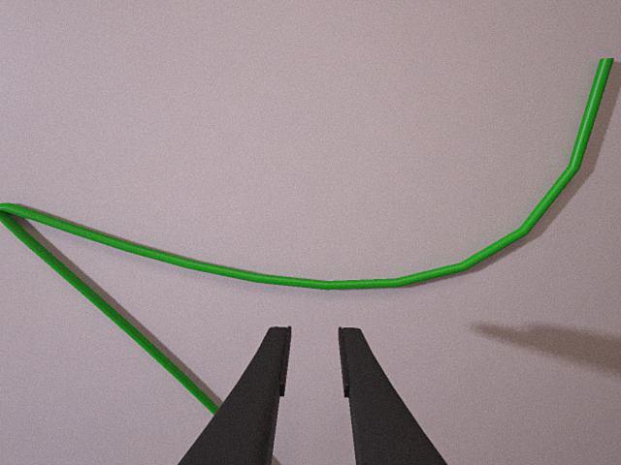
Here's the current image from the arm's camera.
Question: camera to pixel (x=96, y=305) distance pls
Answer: 6.0 inches

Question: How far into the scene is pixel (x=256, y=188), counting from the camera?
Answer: 5.4 inches

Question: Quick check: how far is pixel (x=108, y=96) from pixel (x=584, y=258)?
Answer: 7.8 inches

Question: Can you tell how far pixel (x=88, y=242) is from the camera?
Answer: 5.8 inches

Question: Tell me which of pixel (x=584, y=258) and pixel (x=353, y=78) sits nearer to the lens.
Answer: pixel (x=353, y=78)

